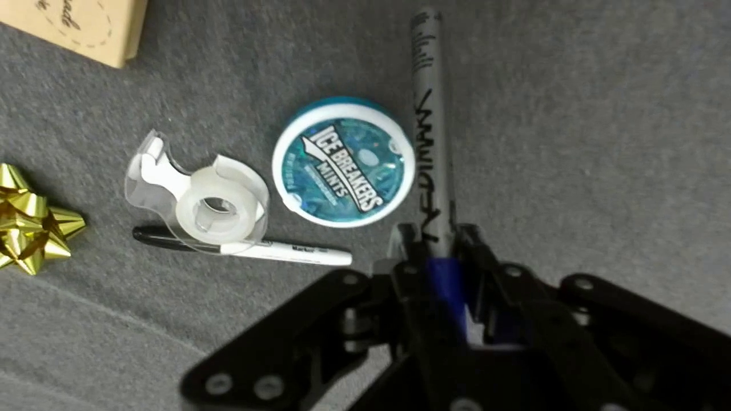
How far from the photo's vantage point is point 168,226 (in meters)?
0.26

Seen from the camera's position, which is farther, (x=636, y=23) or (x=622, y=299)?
(x=636, y=23)

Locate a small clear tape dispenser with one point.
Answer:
(220, 211)

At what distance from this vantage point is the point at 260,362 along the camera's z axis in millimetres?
87

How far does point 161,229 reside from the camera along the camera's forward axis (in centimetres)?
26.6

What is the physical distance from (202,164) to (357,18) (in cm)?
12.1

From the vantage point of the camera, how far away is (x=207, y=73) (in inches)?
8.40

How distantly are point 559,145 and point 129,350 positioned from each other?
35.7cm

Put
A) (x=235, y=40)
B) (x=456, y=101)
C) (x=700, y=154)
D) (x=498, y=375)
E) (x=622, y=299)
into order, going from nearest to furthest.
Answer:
(x=498, y=375), (x=622, y=299), (x=235, y=40), (x=456, y=101), (x=700, y=154)

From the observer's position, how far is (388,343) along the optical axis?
126 millimetres

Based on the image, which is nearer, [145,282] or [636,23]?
[636,23]

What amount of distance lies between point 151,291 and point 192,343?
0.06 meters

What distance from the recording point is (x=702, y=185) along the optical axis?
27.3 centimetres

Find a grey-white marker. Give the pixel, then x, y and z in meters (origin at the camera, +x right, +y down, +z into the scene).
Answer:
(434, 125), at (0.028, -0.033, 0.168)

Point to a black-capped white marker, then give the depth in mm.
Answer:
(297,252), 278 mm

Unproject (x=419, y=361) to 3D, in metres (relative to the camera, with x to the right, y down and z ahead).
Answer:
(0.010, 0.030, 0.081)

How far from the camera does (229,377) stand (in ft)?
0.27

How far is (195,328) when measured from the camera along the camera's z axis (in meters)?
0.33

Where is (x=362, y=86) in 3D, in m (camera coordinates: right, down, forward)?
(-0.002, -0.064, 0.222)

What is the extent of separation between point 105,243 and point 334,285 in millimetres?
226
